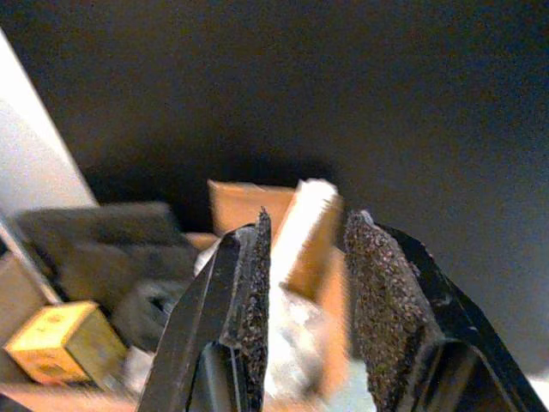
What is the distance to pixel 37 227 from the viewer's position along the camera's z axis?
496mm

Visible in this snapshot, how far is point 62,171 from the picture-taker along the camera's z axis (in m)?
0.49

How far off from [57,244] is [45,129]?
16.5cm

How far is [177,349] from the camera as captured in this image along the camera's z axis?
0.204 feet

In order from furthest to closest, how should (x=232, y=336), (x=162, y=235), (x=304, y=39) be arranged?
(x=162, y=235) → (x=304, y=39) → (x=232, y=336)

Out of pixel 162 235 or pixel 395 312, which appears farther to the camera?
pixel 162 235

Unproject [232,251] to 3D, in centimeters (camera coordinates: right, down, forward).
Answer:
(-0.9, 1.1, 7.9)

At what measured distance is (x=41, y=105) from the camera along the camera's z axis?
428 millimetres

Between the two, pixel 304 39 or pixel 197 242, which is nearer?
pixel 304 39

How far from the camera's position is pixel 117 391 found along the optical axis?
49.8 centimetres

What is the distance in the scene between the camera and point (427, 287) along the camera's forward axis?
0.219ft

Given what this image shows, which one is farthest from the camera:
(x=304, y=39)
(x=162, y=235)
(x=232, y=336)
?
(x=162, y=235)

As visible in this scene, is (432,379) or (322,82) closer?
(432,379)

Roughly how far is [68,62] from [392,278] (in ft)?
1.43

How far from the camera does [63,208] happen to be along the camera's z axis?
0.49 metres

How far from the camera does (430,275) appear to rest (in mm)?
69

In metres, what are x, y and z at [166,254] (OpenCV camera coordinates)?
(-0.145, 0.071, 0.470)

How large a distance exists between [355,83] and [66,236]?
43.8cm

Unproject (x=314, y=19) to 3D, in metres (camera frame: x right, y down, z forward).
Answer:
(0.038, -0.174, 0.331)

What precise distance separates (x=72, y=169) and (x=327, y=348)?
1.358 ft

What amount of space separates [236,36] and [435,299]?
344 mm

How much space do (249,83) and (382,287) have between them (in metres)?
0.34

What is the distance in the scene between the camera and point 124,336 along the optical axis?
0.51 metres
